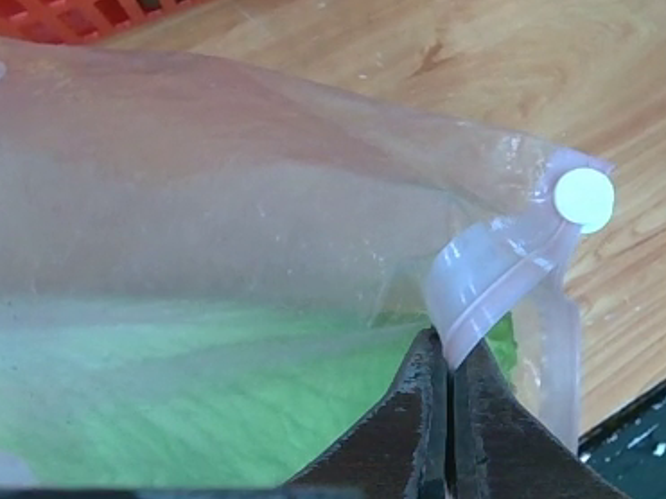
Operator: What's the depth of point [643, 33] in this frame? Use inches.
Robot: about 15.7 in
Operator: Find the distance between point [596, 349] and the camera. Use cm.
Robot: about 38.1 cm
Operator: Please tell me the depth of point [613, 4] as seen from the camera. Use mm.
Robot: about 399 mm
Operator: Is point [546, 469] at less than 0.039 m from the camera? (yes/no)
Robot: no
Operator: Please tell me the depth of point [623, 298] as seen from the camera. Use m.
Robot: about 0.384 m
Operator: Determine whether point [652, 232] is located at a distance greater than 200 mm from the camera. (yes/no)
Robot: yes
